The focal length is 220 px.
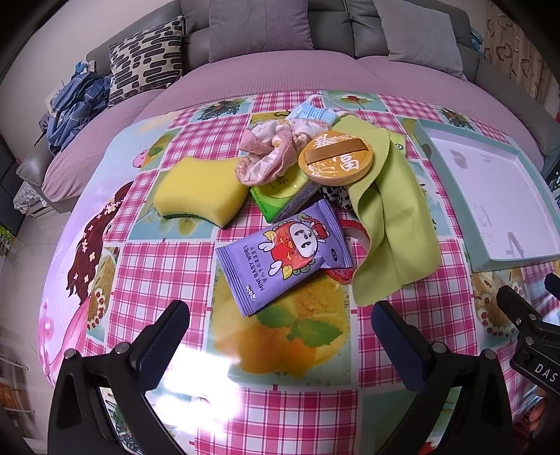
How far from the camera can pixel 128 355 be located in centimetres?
5.7

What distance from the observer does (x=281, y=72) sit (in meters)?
0.450

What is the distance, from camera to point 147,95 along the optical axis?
61.5cm

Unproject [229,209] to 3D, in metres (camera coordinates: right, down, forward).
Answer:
(-0.045, -0.029, 0.191)

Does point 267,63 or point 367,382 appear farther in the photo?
point 267,63

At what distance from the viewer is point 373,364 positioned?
132mm

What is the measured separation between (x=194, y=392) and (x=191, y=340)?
4.7cm

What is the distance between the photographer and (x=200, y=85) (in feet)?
1.595

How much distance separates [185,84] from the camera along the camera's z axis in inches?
20.68

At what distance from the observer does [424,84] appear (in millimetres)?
404

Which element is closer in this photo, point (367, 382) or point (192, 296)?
point (367, 382)

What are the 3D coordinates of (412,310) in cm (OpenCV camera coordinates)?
(11.1, 5.8, 14.8)

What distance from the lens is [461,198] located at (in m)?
0.164

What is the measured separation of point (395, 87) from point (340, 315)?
24.81 inches

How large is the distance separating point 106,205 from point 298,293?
1.011 feet

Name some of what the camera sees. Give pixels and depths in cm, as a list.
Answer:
- purple baby wipes packet (284, 257): 15.8 cm

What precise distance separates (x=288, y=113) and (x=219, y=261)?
0.878 feet

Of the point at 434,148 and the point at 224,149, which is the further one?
the point at 224,149
